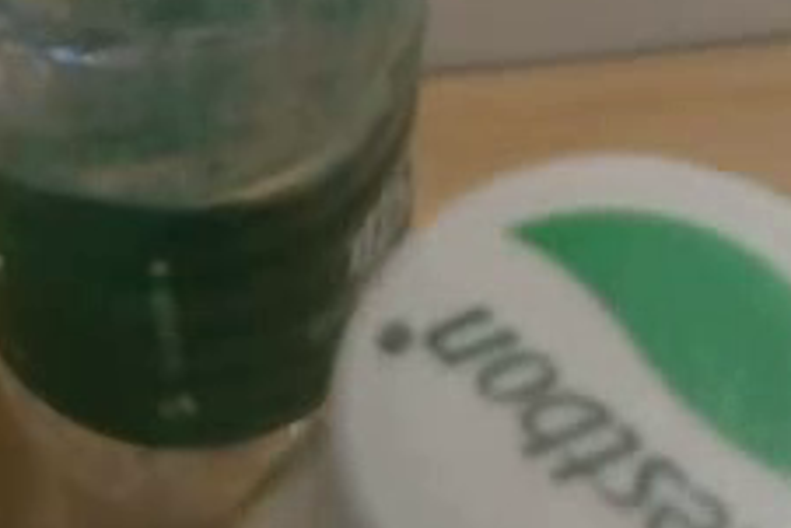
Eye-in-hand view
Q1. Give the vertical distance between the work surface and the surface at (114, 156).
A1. 4.1 inches

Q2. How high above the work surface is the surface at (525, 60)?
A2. 0.0 inches

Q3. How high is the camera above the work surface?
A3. 11.4 inches

